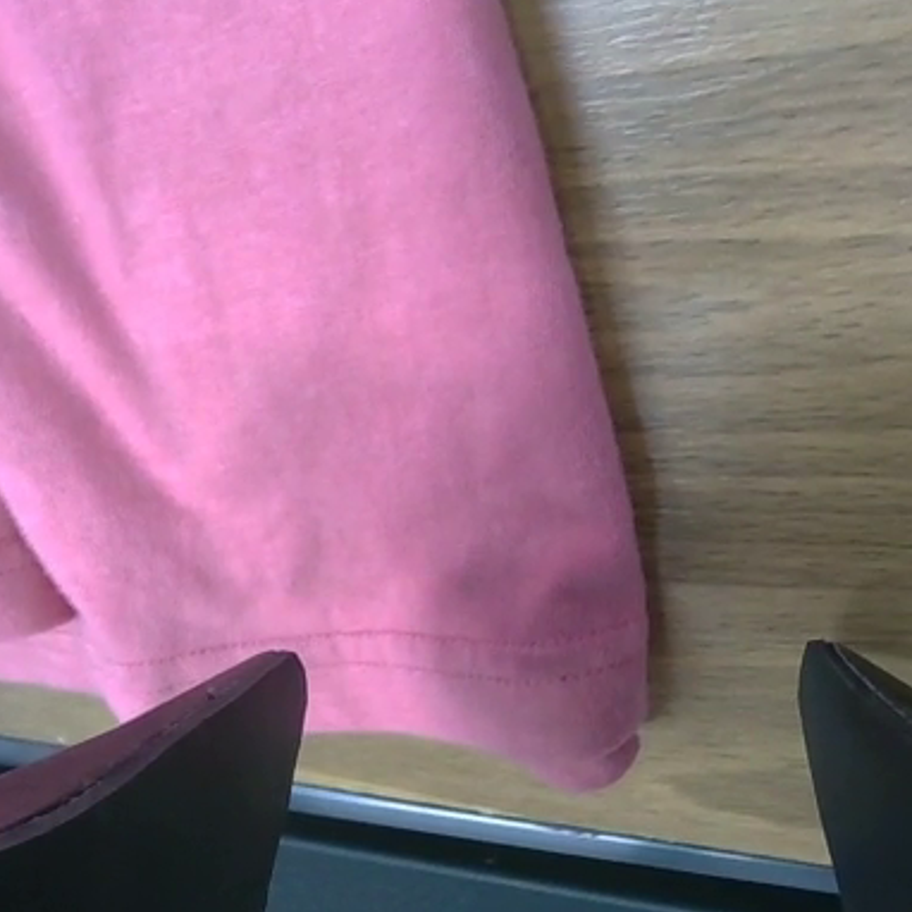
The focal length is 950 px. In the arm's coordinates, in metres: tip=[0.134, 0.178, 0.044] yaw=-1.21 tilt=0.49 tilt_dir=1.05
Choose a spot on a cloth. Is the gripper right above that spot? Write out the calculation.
Cloth: at (204, 371)
Where the gripper would land: (581, 616)
Offset right in the picture: about -0.073 m
Offset up in the picture: about 0.036 m
Picture right, in the arm's axes = (cos(yaw), sin(yaw)) = (cos(-1.21), sin(-1.21)) = (0.353, -0.936)
Picture up, in the arm's axes = (-sin(yaw), cos(yaw)) = (0.936, 0.353)
Move = offset right * picture right + offset up * picture up = -0.073 * (0.353, -0.936) + 0.036 * (0.936, 0.353) = (0.008, 0.081) m
New position = tip + move = (0.134, 0.178) + (0.008, 0.081) = (0.142, 0.259) m
Length of the move = sqrt(0.008^2 + 0.081^2) = 0.081 m
Lined up (within 0.02 m)? 0.081 >= 0.02, so no
